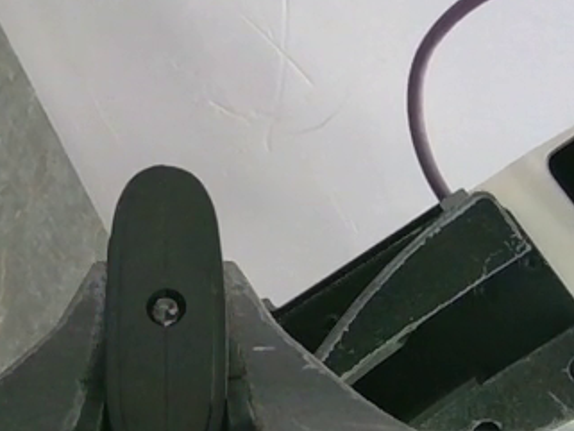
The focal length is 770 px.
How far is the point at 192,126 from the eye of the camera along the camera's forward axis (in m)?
0.790

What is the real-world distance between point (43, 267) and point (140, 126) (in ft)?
0.670

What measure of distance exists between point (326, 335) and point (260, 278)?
0.607 metres

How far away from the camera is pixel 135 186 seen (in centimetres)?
9.6

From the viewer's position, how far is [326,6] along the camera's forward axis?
74.1 cm

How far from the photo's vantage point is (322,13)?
2.443 feet

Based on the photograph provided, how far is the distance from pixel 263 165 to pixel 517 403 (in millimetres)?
595

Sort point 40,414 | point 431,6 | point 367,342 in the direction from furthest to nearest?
1. point 431,6
2. point 367,342
3. point 40,414

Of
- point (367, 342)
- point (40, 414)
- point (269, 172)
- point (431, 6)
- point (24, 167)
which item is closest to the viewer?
point (40, 414)

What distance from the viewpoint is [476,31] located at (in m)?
0.744

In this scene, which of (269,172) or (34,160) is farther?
(269,172)

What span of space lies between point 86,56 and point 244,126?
0.580 feet

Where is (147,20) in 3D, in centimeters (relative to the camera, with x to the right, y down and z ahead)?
(-14.1, -19.5, 75.3)

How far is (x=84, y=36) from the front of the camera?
2.496 ft

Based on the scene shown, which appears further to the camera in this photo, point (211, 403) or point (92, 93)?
point (92, 93)

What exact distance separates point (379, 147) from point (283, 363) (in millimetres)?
705

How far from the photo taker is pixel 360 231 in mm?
820

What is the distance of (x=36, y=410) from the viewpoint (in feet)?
0.254

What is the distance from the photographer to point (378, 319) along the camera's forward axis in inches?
8.75

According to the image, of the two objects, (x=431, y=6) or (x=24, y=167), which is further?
(x=431, y=6)

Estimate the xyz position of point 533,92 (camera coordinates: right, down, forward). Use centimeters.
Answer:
(22.8, -11.8, 76.2)

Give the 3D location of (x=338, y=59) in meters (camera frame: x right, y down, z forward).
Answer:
(0.047, -0.152, 0.759)
